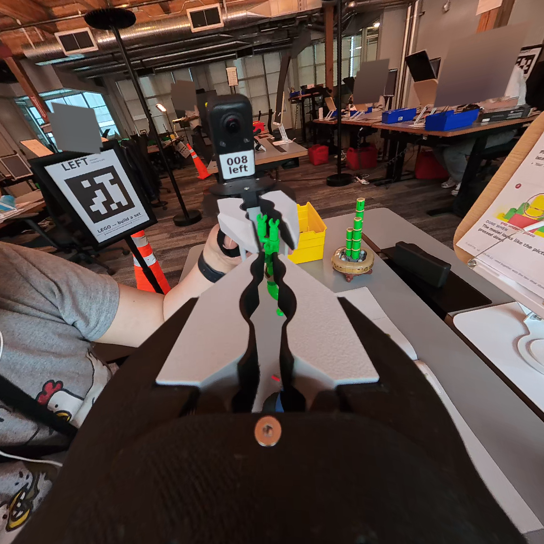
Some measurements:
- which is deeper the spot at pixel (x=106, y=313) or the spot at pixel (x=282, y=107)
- That would be the spot at pixel (x=282, y=107).
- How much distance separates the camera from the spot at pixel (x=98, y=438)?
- 52 mm, roughly.
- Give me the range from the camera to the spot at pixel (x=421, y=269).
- Close to 517 mm.
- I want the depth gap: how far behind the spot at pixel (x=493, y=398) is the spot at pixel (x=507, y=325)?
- 81 mm, approximately.
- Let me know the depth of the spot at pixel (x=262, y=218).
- 146 mm or so.
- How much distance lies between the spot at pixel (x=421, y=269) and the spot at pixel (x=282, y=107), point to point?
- Best guess: 1848 mm.
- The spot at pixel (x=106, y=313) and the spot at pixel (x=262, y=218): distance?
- They're about 359 mm apart.
